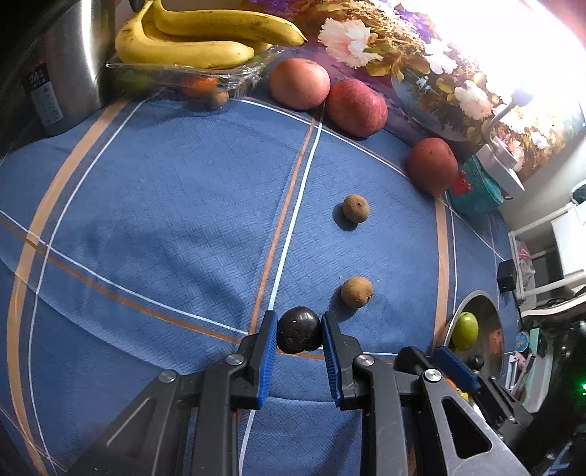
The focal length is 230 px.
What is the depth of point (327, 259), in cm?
18.9
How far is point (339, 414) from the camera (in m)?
0.155
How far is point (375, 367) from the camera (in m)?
0.072
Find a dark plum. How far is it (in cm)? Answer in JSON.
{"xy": [299, 329], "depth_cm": 11.1}
